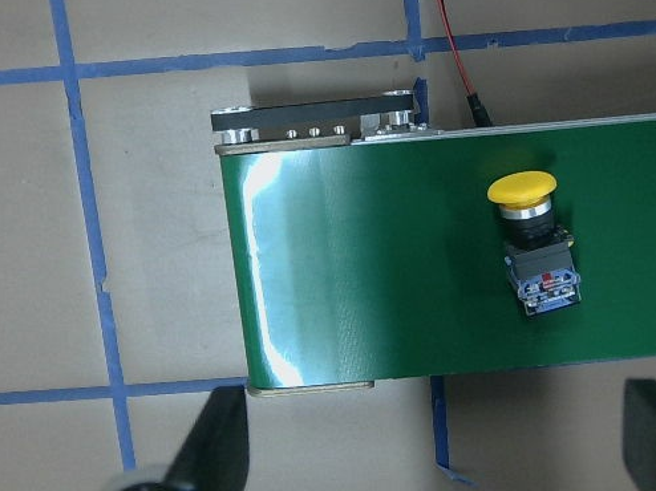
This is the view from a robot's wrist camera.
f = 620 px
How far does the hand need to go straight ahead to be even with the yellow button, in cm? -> 19.4 centimeters forward.
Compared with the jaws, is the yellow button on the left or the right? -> Confirmed: right.
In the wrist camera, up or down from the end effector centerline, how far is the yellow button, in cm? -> Roughly 2.6 centimeters up.
